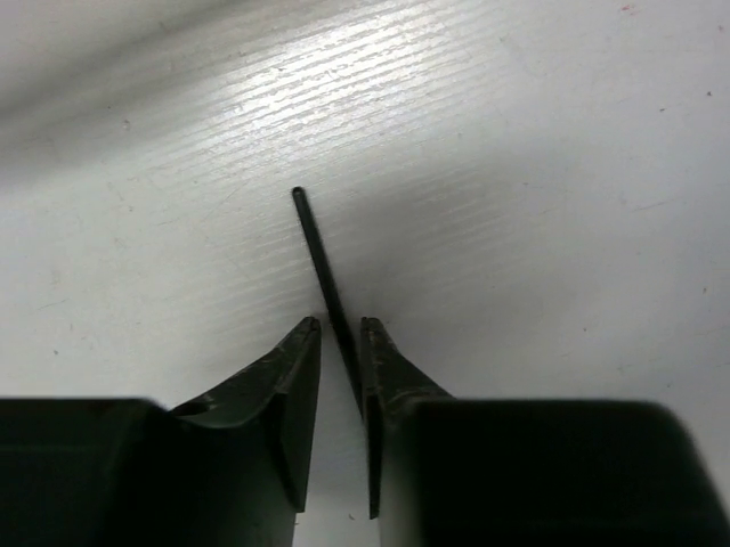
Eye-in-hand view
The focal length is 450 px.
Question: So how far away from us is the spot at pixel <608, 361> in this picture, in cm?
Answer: The depth is 15.5 cm.

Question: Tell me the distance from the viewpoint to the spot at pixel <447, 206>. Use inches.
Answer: 5.5 in, roughly.

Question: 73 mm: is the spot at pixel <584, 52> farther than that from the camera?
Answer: yes

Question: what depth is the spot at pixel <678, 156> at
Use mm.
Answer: Depth: 137 mm.

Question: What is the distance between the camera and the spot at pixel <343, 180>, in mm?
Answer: Estimated at 138 mm.

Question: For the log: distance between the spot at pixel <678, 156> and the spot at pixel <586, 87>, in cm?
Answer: Straight line: 3.7 cm.

